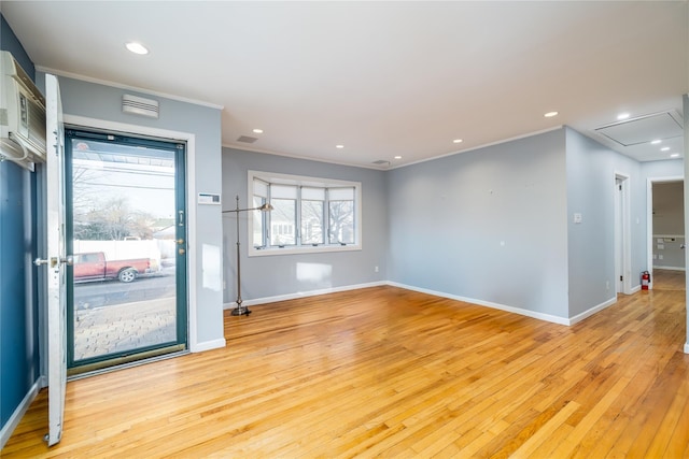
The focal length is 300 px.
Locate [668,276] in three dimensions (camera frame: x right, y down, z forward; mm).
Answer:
(8050, 1179, 7453)

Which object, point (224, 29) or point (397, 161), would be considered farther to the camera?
point (397, 161)

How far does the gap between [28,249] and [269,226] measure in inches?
131

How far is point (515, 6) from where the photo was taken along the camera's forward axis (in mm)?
1832

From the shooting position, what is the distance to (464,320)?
419 centimetres

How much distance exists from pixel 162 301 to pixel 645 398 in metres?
4.34

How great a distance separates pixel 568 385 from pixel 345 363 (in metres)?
1.90

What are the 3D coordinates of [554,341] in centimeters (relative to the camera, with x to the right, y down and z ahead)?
(240, 128, 342)

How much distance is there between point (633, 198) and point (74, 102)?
8472mm

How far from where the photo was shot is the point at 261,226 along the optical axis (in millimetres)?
5371

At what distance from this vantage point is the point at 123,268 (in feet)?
9.70

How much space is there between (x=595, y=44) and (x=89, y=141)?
4282 mm

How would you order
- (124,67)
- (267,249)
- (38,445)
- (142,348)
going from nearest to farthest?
(38,445), (124,67), (142,348), (267,249)

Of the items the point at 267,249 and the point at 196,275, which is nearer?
the point at 196,275

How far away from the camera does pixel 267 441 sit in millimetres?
1856

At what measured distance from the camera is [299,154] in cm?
550

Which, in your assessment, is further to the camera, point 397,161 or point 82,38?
point 397,161

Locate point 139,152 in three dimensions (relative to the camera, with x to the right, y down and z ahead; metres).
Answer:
(-2.06, -0.78, 3.01)

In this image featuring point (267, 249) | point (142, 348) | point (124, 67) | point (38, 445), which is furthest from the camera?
point (267, 249)

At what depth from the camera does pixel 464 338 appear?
11.6 ft

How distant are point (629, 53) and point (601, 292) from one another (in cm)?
373

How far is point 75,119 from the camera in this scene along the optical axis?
103 inches

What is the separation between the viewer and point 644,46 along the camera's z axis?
223 centimetres
